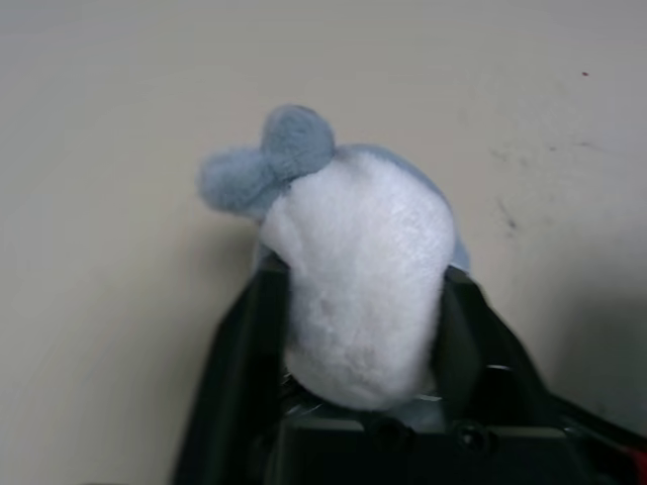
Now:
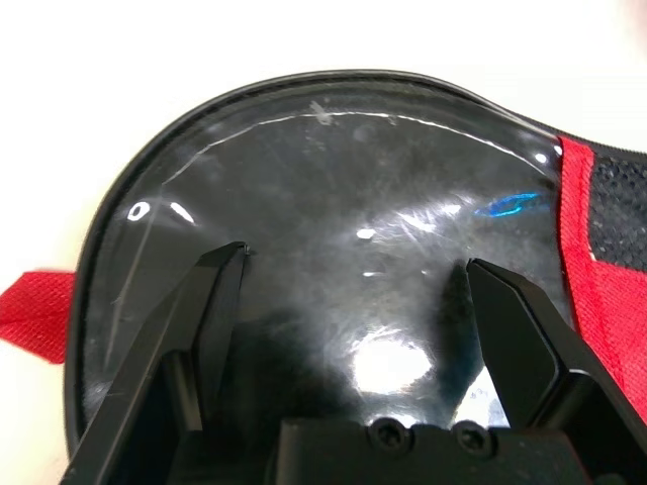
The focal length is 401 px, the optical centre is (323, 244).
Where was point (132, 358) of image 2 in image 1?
on the gripper
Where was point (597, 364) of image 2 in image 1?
on the gripper
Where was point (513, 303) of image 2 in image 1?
on the gripper
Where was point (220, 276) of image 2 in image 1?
on the gripper
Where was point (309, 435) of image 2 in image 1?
on the gripper
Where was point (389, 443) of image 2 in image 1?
on the gripper
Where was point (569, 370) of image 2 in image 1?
on the gripper
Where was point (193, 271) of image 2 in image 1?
on the gripper
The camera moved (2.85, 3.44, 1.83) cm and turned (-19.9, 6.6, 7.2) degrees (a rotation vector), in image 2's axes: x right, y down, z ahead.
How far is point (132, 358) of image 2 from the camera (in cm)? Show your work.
In image 1: it moves with the camera, so can't triangulate
Depth by eye ~ 7.5 cm
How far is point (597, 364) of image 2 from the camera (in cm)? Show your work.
In image 1: it moves with the camera, so can't triangulate
Depth by eye ~ 7.9 cm
